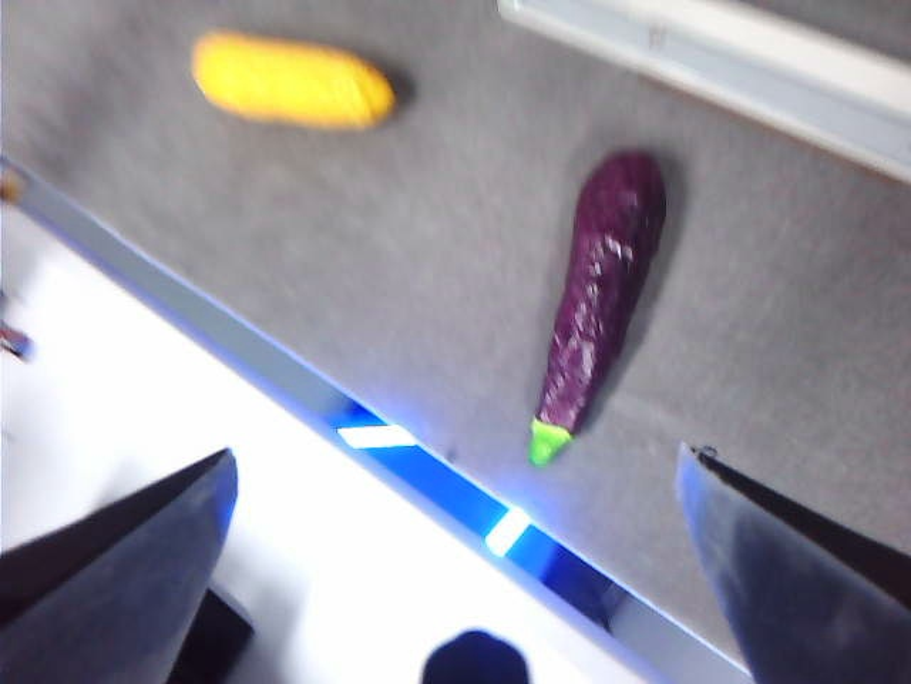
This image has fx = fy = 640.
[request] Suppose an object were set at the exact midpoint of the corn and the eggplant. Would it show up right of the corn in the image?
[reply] Yes
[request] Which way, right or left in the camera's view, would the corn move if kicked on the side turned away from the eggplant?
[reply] Right
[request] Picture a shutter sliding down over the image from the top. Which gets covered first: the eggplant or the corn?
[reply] The corn
